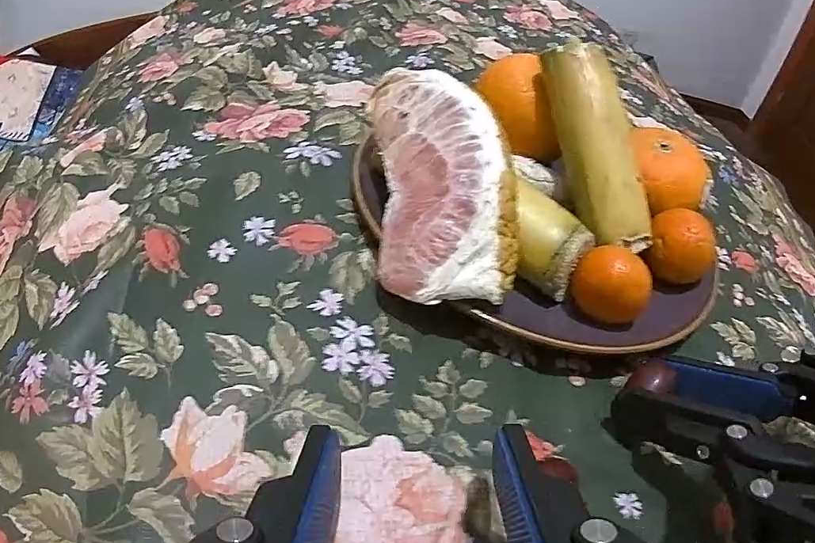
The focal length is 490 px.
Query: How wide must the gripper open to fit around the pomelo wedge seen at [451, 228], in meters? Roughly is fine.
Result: Approximately 0.05 m.
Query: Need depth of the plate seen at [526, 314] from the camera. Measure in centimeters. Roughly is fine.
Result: Approximately 19 cm.
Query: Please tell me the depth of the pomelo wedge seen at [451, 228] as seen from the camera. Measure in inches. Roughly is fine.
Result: Approximately 7 in.
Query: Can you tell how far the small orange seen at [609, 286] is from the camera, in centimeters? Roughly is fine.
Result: Approximately 18 cm.
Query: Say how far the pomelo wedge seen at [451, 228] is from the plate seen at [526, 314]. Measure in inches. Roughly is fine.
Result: Approximately 2 in.
